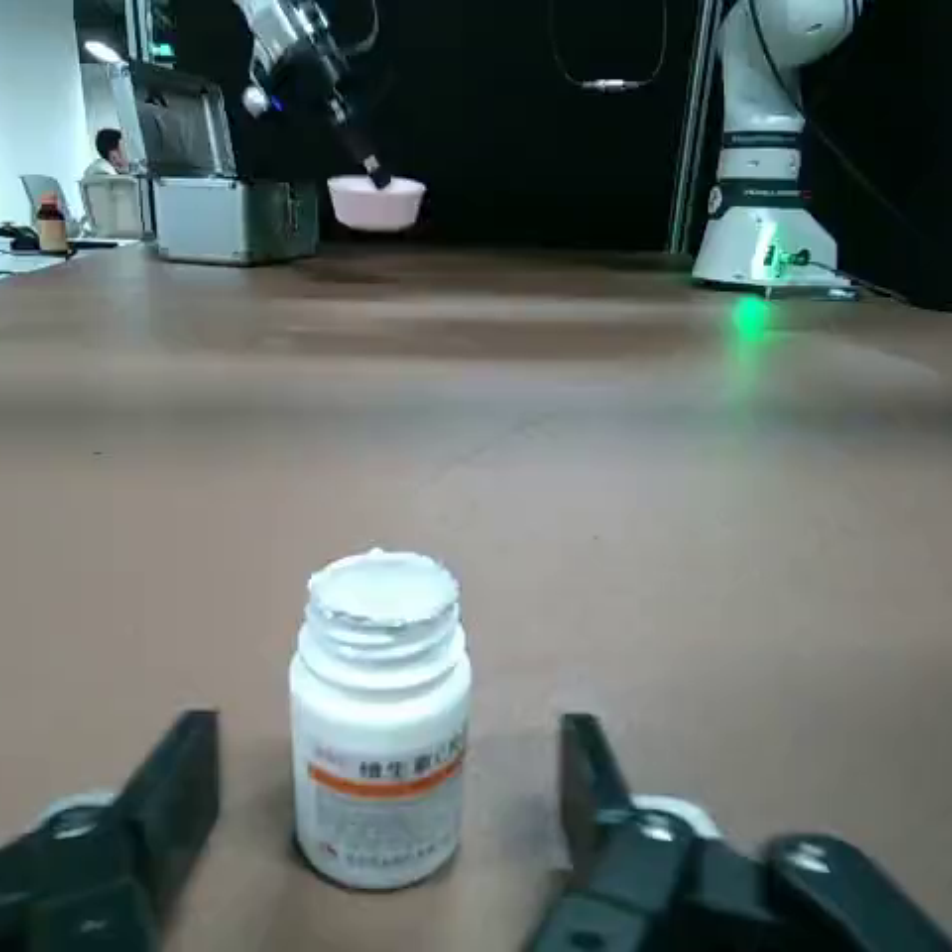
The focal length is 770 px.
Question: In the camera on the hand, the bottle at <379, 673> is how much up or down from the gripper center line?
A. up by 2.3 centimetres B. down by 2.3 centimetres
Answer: A. up by 2.3 centimetres

